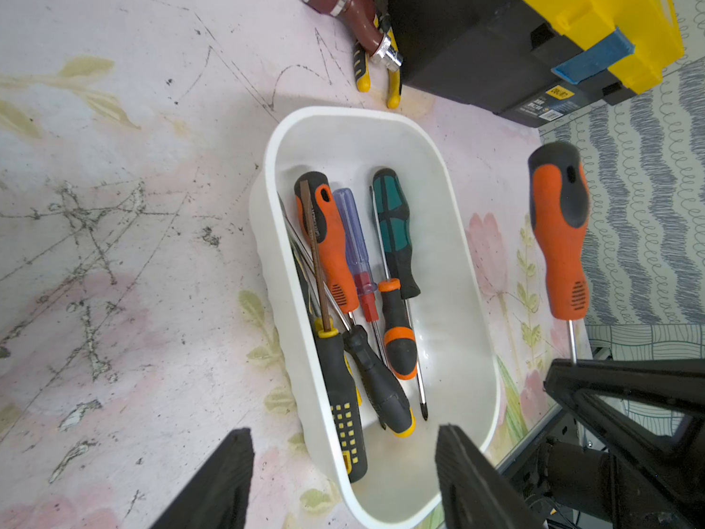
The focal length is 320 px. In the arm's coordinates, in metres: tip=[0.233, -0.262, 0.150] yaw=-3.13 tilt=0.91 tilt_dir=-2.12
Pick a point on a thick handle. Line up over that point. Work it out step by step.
Thick handle: pixel (384, 390)
Going straight down, the gripper lands at: (224, 399)
Error right in the image ≈ 0.107 m
Error up in the image ≈ 0.002 m
Image right, in the arm's axes = (cos(yaw), sin(yaw)) = (cos(-3.13), sin(-3.13)) = (-1.000, -0.012)
Image up, in the arm's axes = (-sin(yaw), cos(yaw)) = (0.012, -1.000)
Move = error right × image right + error up × image up = 0.107 × (-1.000, -0.012) + 0.002 × (0.012, -1.000) = (-0.107, -0.003) m
Target = tip + move = (0.233, -0.262) + (-0.107, -0.003) = (0.126, -0.265) m
Distance to move = √((-0.107)² + (-0.003)²) = 0.107 m
Lined up before moving (within 0.02 m)? 0.107 ≥ 0.02, so no
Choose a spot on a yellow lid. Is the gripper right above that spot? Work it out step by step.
Yellow lid: pixel (583, 13)
Going straight down, the gripper lands at: (224, 399)
Error right in the image ≈ 0.227 m
Error up in the image ≈ 0.289 m
Image right, in the arm's axes = (cos(yaw), sin(yaw)) = (cos(-3.13), sin(-3.13)) = (-1.000, -0.012)
Image up, in the arm's axes = (-sin(yaw), cos(yaw)) = (0.012, -1.000)
Move = error right × image right + error up × image up = 0.227 × (-1.000, -0.012) + 0.289 × (0.012, -1.000) = (-0.224, -0.292) m
Target = tip + move = (0.233, -0.262) + (-0.224, -0.292) = (0.009, -0.554) m
Distance to move = √((-0.224)² + (-0.292)²) = 0.368 m
Lined up (within 0.02 m)? 0.368 ≥ 0.02, so no
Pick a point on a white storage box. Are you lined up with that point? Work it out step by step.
White storage box: pixel (336, 141)
Going straight down, the gripper lands at: (224, 399)
Error right in the image ≈ 0.055 m
Error up in the image ≈ 0.173 m
Image right, in the arm's axes = (cos(yaw), sin(yaw)) = (cos(-3.13), sin(-3.13)) = (-1.000, -0.012)
Image up, in the arm's axes = (-sin(yaw), cos(yaw)) = (0.012, -1.000)
Move = error right × image right + error up × image up = 0.055 × (-1.000, -0.012) + 0.173 × (0.012, -1.000) = (-0.053, -0.174) m
Target = tip + move = (0.233, -0.262) + (-0.053, -0.174) = (0.180, -0.436) m
Distance to move = √((-0.053)² + (-0.174)²) = 0.182 m
Lined up (within 0.02 m)? 0.182 ≥ 0.02, so no
